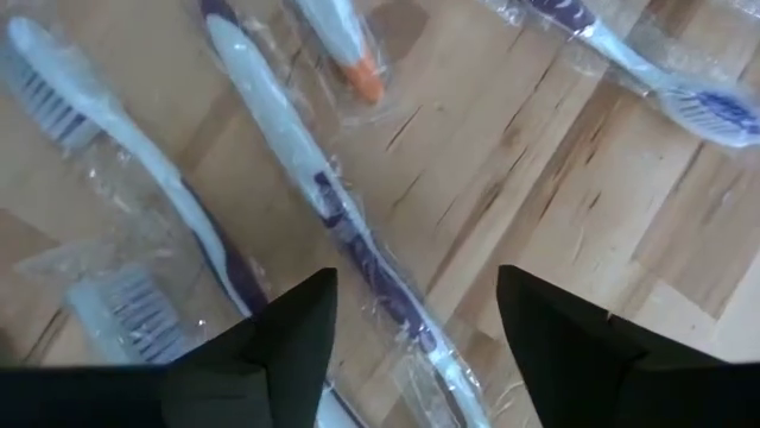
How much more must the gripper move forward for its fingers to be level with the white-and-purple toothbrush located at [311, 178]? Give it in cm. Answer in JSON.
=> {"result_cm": 1.4}
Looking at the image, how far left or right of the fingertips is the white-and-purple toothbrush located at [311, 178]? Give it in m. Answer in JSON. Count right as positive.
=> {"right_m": -0.033}
